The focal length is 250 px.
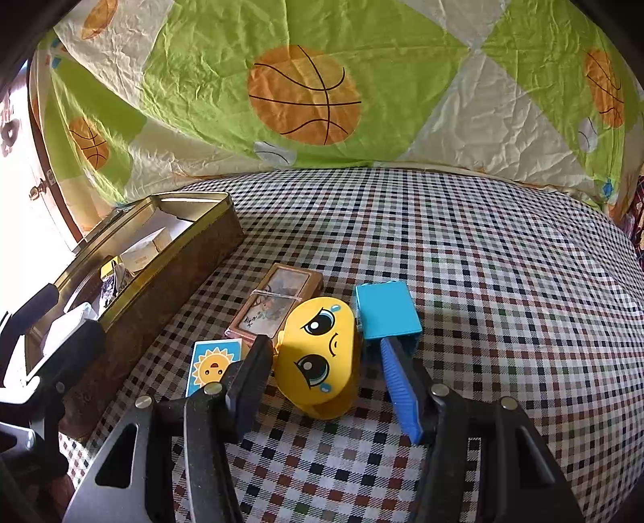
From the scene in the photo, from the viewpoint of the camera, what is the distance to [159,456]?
4.7 centimetres

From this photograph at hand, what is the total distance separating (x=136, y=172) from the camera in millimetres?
378

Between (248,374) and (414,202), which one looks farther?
(414,202)

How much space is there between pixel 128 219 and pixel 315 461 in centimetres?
37.4

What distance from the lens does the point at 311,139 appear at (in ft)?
1.032

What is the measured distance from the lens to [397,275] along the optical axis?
0.192 metres

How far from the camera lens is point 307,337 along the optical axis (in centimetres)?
11.9

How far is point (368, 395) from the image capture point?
127mm

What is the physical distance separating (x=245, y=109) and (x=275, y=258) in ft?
0.804

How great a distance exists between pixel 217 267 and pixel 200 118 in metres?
0.275

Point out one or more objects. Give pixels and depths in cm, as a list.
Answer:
- brown card box (273, 302): 16.3 cm
- blue block (386, 309): 13.0 cm
- checked cloth (483, 281): 17.4 cm
- sun card (213, 364): 11.6 cm

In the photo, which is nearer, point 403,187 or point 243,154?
point 403,187

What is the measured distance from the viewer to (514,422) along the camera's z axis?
0.162ft

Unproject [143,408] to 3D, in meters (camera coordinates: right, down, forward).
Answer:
(-0.060, 0.044, 0.057)

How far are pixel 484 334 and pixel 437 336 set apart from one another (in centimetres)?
3.7

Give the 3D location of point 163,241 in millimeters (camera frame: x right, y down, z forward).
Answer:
(-154, -34, 198)

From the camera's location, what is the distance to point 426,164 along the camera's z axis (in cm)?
31.9

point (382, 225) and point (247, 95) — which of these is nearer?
point (382, 225)
